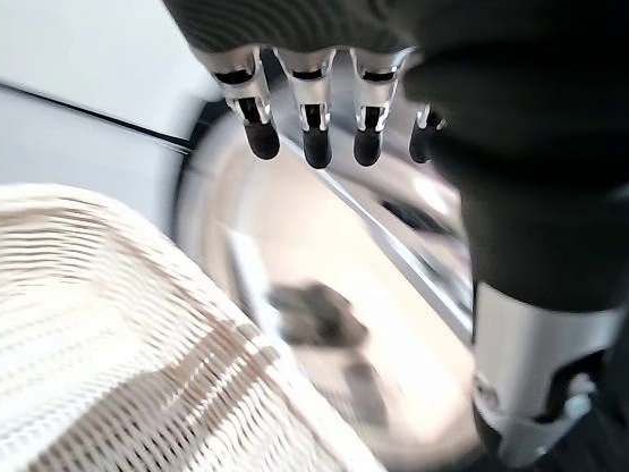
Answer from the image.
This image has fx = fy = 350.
What's the additional depth of pixel (74, 207) compared with pixel (370, 36) (meters)?

The gap is 0.175 meters.

camera to pixel (598, 220) distance pls
Report lengths in meters.

Roughly 0.052 meters.

What's the as-the-crow-flies distance from pixel (74, 207) to pixel (541, 336) (meters)?

0.275 meters or so.

How far away does pixel (546, 371) sit from the point where this was shot (meters)?

The camera is 0.072 meters from pixel (546, 371).

what is distance of pixel (541, 336) to the camera
Report lengths in meters.

About 0.068 meters from the camera.

Please report the distance between the lens and pixel (524, 370). Report lengths in meters.

Close to 0.074 meters.

I need to know: is pixel (254, 27) over 0.04 meters from the camera?

yes

